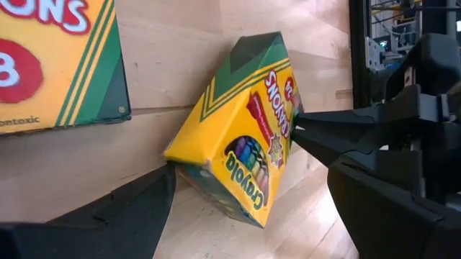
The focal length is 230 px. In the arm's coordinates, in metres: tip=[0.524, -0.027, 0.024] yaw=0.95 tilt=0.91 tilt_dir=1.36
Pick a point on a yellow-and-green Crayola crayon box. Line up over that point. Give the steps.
Yellow-and-green Crayola crayon box: pixel (227, 150)
Going straight down, the gripper lands at: (238, 169)
Gap right in the picture ≈ -0.010 m
Gap up in the picture ≈ 0.012 m
Picture right, in the arm's axes = (cos(yaw), sin(yaw)) = (cos(0.95), sin(0.95)) = (0.582, 0.813)
Picture up, in the arm's axes = (-sin(yaw), cos(yaw)) = (-0.813, 0.582)
Move = gap right * picture right + gap up * picture up = -0.010 * (0.582, 0.813) + 0.012 * (-0.813, 0.582) = (-0.016, -0.001) m
Goal = tip + move = (0.524, -0.027) + (-0.016, -0.001) = (0.508, -0.028) m
Length of the move = sqrt((-0.016)^2 + (-0.001)^2) = 0.016 m
Already lined up (within 0.02 m)? 0.016 < 0.02, so yes
